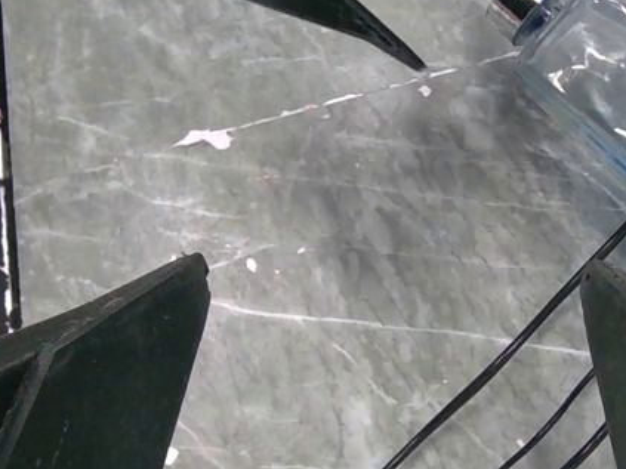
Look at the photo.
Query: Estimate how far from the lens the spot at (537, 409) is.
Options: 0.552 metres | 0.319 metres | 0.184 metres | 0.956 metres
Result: 0.319 metres
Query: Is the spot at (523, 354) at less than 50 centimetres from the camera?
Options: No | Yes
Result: Yes
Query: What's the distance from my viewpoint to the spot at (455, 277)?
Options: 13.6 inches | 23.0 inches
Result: 13.6 inches
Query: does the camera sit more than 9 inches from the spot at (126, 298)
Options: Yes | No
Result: No
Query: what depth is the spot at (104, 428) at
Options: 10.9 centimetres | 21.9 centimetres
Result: 10.9 centimetres
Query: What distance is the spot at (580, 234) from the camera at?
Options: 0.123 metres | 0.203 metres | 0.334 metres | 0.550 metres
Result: 0.334 metres
